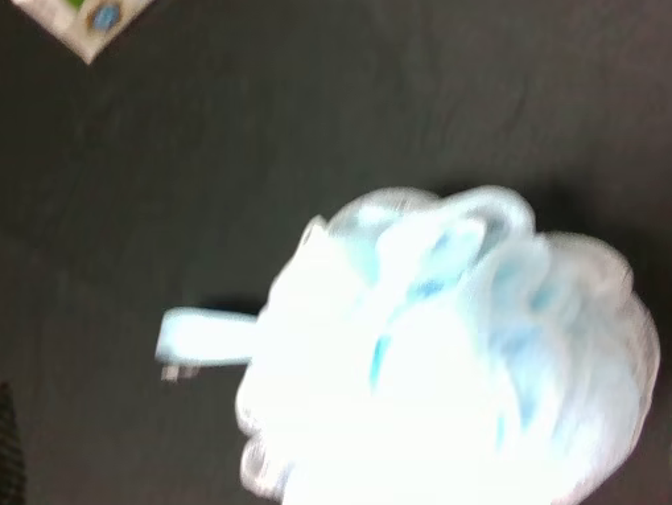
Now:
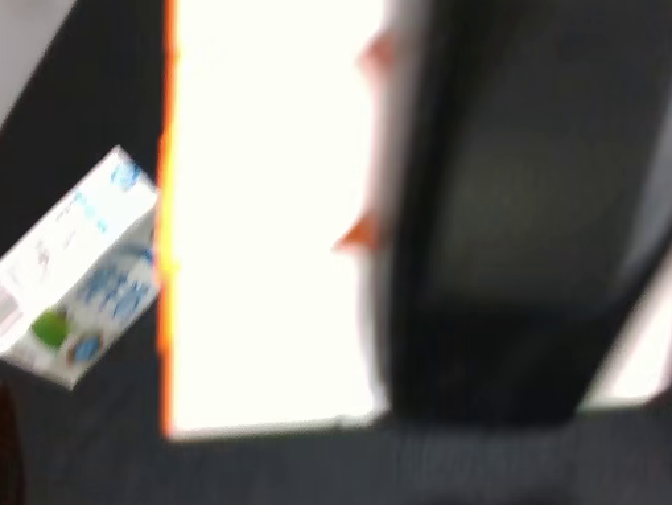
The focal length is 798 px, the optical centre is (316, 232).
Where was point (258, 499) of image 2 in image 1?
[274, 170]
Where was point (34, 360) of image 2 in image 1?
[54, 16]
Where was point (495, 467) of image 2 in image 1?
[511, 147]
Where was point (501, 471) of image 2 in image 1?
[516, 151]
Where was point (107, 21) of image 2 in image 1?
out of view
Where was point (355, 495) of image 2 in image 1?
[370, 169]
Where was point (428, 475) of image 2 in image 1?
[444, 153]
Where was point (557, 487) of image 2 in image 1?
[570, 166]
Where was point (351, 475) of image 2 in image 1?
[368, 151]
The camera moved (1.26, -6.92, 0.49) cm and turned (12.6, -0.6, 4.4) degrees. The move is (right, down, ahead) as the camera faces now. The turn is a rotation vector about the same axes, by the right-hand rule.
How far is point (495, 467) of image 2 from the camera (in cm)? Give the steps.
Same point in image 1: (511, 147)
Lens distortion: small
Corrected for the turn = (511, 147) rotated by (-12.6, 0.6, -4.4) degrees = (519, 308)
Parallax in y = 308 - 467 = -159 px
Pixels from centre = 308 - 232 = 76 px
Depth = (focal length × move down - pixels from centre × move ahead) / parallax = (798 × (-6.92) - 76 × 0.49) / (-159) = (-5522.16 - 37.24) / (-159) = -5559.4 / (-159) = 35.0 cm
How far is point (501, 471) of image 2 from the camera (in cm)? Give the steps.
Same point in image 1: (516, 151)
Lens distortion: small
Corrected for the turn = (516, 151) rotated by (-12.6, 0.6, -4.4) degrees = (525, 312)
Parallax in y = 312 - 471 = -159 px
Pixels from centre = 312 - 232 = 80 px
Depth = (focal length × move down - pixels from centre × move ahead) / parallax = (798 × (-6.92) - 80 × 0.49) / (-159) = (-5522.16 - 39.2) / (-159) = -5561.36 / (-159) = 35.0 cm
